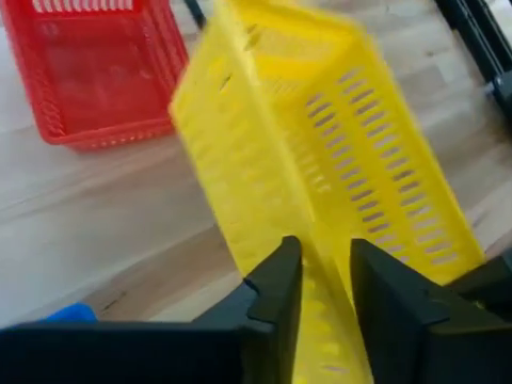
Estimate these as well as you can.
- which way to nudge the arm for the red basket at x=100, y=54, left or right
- left
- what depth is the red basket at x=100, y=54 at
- approx. 30.6 centimeters
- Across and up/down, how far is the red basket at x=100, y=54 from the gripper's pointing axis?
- left by 19.0 centimeters, up by 6.9 centimeters
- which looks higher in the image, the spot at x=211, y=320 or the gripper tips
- the gripper tips
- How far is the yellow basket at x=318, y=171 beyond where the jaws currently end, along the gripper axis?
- approx. 12.8 centimeters
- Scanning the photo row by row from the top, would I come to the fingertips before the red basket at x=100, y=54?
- no
